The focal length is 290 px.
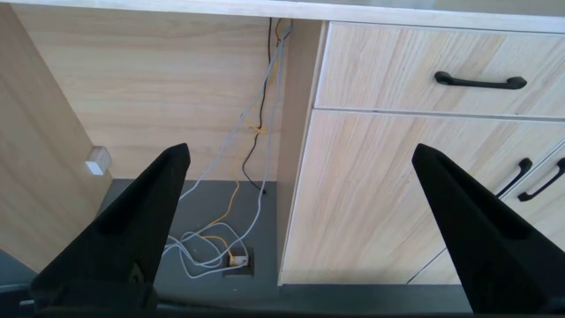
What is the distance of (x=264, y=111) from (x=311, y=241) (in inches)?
20.19

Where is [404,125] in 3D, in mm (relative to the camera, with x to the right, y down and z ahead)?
(190, -74, 460)

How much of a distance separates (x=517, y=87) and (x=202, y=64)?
81.2cm

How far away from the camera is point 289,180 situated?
0.730 metres

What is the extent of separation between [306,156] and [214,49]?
57.0 cm

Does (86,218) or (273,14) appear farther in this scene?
(86,218)

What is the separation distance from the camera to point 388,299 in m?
1.050

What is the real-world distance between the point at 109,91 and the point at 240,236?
2.342 feet

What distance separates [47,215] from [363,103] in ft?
3.523

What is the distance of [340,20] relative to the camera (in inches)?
13.29

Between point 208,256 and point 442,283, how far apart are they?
85.4cm

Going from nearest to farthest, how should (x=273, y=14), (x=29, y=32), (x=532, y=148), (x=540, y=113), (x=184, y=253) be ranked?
(x=273, y=14), (x=540, y=113), (x=532, y=148), (x=29, y=32), (x=184, y=253)

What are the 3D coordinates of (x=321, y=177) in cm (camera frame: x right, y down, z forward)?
(7.4, 0.8, 56.1)

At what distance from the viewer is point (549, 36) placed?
35.5 cm

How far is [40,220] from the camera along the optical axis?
3.153 ft

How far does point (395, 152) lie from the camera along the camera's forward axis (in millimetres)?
507

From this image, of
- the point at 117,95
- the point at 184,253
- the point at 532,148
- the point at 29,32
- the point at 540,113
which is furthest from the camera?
the point at 184,253

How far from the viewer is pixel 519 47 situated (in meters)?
0.363

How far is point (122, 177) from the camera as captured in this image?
1366 mm

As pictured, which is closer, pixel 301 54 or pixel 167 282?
pixel 301 54

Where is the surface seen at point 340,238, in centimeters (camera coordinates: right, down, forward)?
(14.8, 16.7, 76.1)

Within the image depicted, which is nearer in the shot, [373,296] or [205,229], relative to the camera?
[373,296]

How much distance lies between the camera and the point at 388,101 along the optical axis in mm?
425
